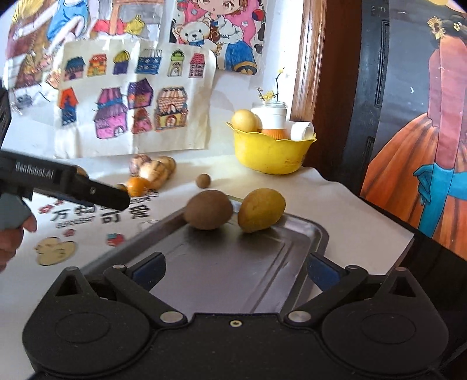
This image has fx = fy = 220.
1. Based on the image, is the brown round fruit at (209, 209) less than 30 millimetres across?
no
2. So if the yellow oval fruit at (261, 213) were to go to where the brown round fruit at (209, 209) is, what's that move in the camera's left/right, up/down and forward/back? (in millimeters)
left by 65 / up by 5 / forward by 3
3. Which horizontal direction in the frame leads the metal tray at (295, 233) to the brown round fruit at (209, 209)?
left
